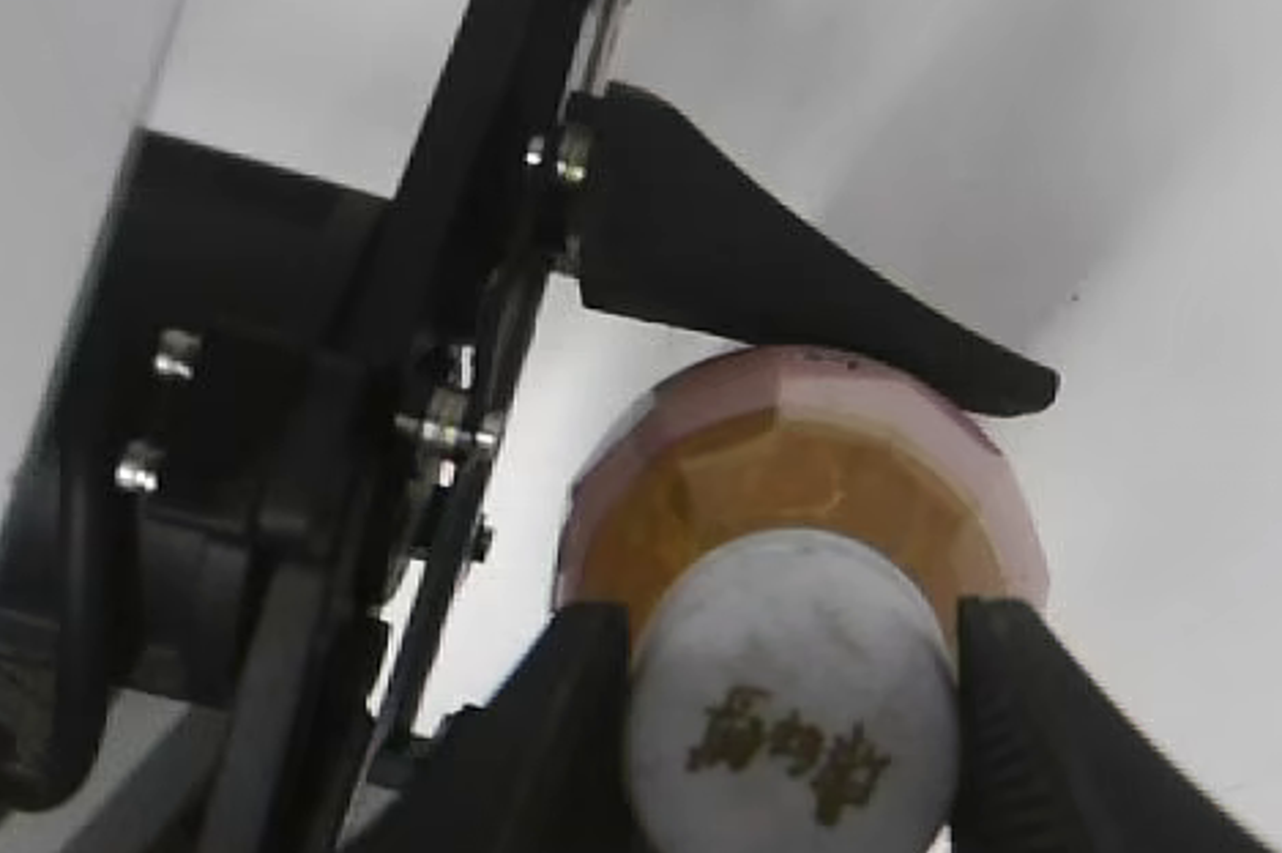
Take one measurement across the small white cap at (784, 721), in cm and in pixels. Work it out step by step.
Physical size: about 2.7 cm
Endpoints: (630, 721), (955, 721)
Size in pixels = 955 - 630 = 325 px
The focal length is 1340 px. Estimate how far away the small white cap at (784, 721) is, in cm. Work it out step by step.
Distance from the camera = focal length * physical size / size in pixels = 1340 * 2.7 / 325 = 11.1 cm
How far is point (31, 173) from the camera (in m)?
0.091
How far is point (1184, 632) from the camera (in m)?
0.332
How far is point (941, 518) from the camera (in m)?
0.158
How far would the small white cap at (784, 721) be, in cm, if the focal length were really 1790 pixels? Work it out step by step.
Distance from the camera = focal length * physical size / size in pixels = 1790 * 2.7 / 325 = 14.9 cm
